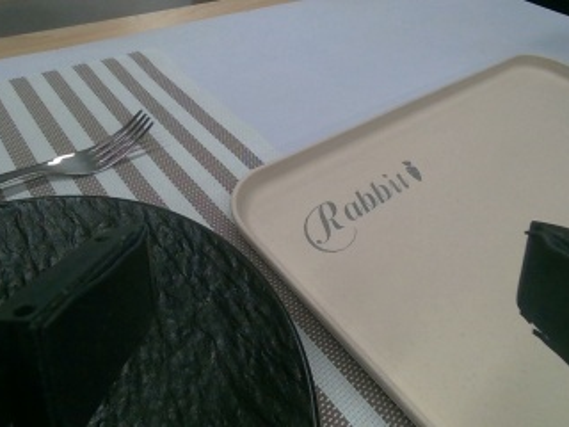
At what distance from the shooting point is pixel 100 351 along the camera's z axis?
0.221 ft

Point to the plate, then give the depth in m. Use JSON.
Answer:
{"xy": [205, 312], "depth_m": 0.159}

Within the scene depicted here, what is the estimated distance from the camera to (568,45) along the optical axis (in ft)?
1.456

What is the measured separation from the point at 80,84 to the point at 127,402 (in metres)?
0.256

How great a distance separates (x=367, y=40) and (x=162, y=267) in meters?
0.348

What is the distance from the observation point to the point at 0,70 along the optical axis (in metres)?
0.307

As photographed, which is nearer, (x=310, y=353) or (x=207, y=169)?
(x=310, y=353)

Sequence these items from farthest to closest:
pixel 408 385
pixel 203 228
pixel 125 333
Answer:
pixel 203 228
pixel 408 385
pixel 125 333

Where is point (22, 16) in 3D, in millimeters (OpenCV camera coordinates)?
(-991, -743, 1478)

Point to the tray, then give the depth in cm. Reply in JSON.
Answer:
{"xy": [454, 178], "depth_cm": 25.1}

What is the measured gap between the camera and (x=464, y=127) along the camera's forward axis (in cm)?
29.6

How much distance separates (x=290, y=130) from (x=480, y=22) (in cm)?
35.8

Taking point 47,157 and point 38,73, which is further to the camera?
point 38,73

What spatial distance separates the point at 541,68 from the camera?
14.89 inches

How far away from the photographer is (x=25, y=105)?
27.7 cm

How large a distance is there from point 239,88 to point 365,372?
0.242m

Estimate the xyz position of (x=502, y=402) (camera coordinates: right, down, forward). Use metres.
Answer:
(0.089, 0.077, 0.154)

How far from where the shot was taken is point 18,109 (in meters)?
0.273

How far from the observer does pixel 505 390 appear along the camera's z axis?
15.7 centimetres
